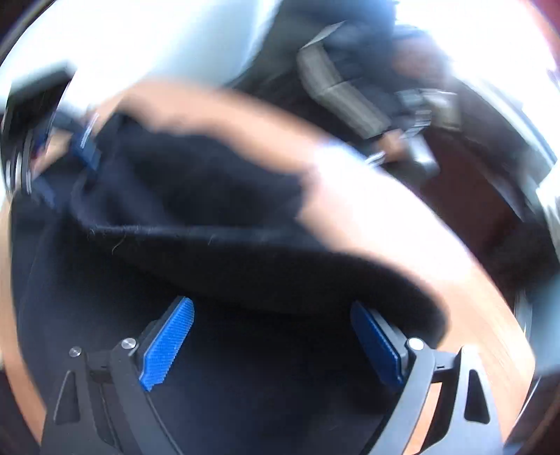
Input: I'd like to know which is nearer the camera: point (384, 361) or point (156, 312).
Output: Point (384, 361)
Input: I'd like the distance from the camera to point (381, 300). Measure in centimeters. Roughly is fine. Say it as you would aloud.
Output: Nine centimetres
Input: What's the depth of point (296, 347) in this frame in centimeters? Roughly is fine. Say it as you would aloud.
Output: Thirteen centimetres
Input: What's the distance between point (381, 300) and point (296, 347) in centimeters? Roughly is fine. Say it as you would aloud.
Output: Seven centimetres
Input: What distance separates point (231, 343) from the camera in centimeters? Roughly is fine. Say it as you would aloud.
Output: Thirteen centimetres
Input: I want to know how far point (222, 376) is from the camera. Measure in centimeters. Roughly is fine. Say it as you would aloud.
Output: Twelve centimetres
